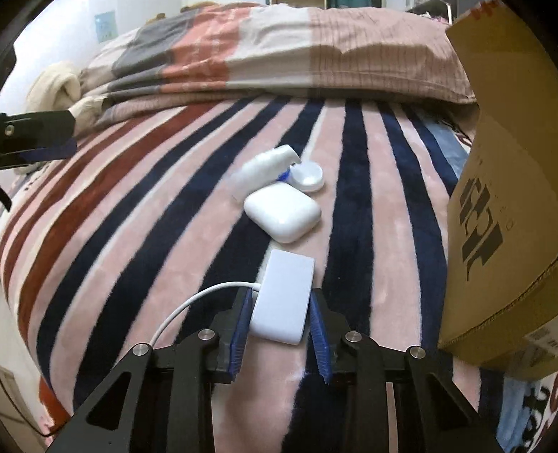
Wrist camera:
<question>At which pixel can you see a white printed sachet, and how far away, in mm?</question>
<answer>not in this picture</answer>
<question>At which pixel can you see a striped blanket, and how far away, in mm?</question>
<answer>x=162, y=217, 169mm</answer>
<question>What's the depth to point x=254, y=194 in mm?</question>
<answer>166</answer>
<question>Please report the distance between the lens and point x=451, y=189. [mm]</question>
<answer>192</answer>
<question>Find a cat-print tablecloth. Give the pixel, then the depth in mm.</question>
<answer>not visible</answer>
